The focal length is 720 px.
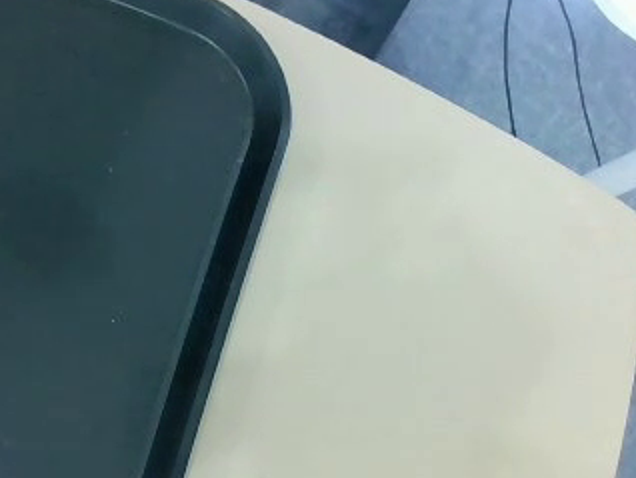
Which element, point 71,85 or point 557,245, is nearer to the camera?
point 71,85

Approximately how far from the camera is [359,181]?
343mm

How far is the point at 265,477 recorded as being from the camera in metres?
0.29

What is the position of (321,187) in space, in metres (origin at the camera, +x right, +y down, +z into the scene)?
(0.001, -0.024, 0.335)

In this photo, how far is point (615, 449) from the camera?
0.36 meters

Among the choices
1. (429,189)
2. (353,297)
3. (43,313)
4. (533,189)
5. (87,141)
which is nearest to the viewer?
(43,313)

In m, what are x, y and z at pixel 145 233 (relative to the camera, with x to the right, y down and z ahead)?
(-0.072, -0.003, 0.297)

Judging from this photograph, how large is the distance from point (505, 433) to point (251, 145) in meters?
0.18

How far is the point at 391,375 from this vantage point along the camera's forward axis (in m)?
0.32

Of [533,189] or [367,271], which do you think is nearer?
[367,271]

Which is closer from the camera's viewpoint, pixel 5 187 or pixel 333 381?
pixel 5 187

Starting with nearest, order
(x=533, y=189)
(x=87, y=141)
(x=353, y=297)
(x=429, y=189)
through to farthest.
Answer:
(x=87, y=141) < (x=353, y=297) < (x=429, y=189) < (x=533, y=189)

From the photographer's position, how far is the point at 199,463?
11.17 inches

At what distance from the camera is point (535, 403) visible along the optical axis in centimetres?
34.7

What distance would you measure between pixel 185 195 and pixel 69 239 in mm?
53

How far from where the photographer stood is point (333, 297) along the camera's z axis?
1.060 ft

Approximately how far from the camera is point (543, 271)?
369mm

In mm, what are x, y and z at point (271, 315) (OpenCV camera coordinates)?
(-20, 33, 311)

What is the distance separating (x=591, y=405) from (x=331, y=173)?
0.604 ft

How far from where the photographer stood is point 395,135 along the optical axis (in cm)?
35.7

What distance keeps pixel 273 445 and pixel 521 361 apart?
5.33 inches

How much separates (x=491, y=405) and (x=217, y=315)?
14.3cm

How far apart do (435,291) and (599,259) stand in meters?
0.11
